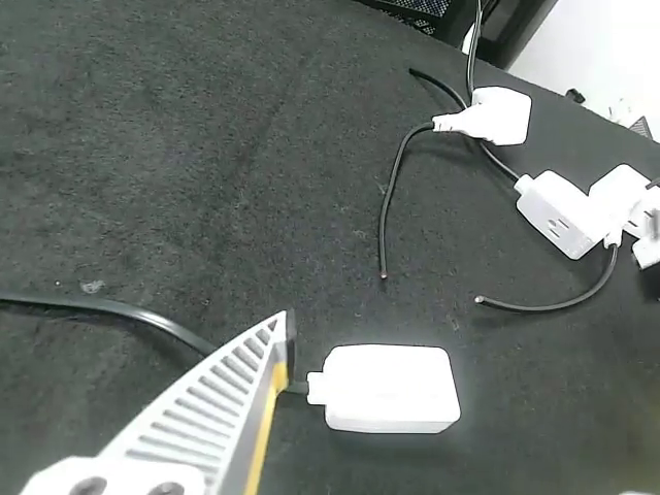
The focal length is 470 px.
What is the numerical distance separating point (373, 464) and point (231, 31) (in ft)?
0.861

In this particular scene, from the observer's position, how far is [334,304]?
0.214 metres

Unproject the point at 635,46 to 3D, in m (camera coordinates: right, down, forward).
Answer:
(0.859, -0.527, 1.267)

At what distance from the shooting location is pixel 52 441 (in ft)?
0.502

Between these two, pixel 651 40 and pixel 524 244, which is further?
pixel 651 40

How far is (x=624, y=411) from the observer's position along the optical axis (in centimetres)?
23.2

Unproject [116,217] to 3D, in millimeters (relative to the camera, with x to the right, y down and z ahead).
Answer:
(-88, -10, 204)

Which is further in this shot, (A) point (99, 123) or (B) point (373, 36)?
(B) point (373, 36)

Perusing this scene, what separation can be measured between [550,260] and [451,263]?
7.0 centimetres

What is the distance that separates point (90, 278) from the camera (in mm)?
186

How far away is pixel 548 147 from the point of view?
1.119 ft

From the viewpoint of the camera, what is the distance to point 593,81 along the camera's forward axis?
4.496 ft

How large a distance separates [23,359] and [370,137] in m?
0.210

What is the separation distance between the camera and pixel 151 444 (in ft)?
0.265

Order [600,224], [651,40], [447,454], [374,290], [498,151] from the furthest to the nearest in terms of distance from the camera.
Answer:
1. [651,40]
2. [498,151]
3. [600,224]
4. [374,290]
5. [447,454]

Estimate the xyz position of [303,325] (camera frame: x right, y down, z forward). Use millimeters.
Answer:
(-7, 37, 204)

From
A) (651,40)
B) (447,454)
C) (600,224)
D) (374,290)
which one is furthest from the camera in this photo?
(651,40)

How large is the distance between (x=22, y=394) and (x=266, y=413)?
106 mm

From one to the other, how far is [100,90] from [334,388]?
0.619 feet

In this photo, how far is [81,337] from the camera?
0.173 m

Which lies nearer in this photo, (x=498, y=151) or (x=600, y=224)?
(x=600, y=224)

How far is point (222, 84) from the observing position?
272 mm

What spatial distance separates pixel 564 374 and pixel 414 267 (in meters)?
0.090
